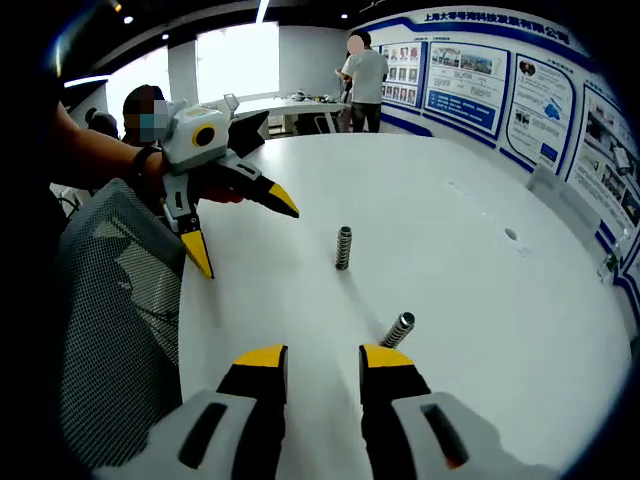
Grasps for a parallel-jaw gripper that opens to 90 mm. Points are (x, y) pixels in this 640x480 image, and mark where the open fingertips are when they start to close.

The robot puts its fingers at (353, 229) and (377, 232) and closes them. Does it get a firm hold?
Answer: No

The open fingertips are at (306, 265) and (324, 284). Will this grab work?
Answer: No

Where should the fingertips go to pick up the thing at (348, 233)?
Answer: [[329, 255], [356, 245]]

